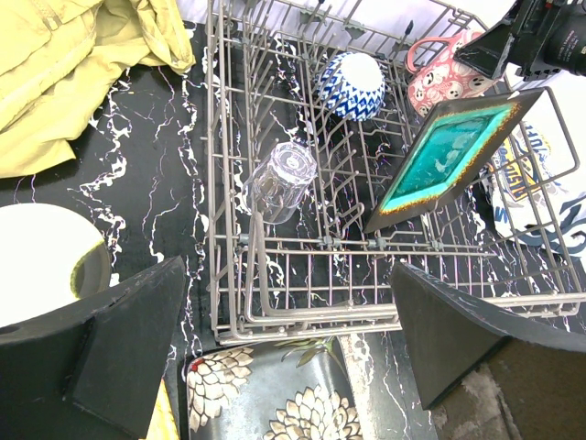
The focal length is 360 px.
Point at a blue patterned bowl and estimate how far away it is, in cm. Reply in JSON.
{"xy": [359, 98], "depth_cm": 53.3}
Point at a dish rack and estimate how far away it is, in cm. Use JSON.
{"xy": [308, 277], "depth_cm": 48.8}
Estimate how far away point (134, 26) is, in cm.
50.1
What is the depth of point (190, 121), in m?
0.50
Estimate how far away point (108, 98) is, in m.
0.47
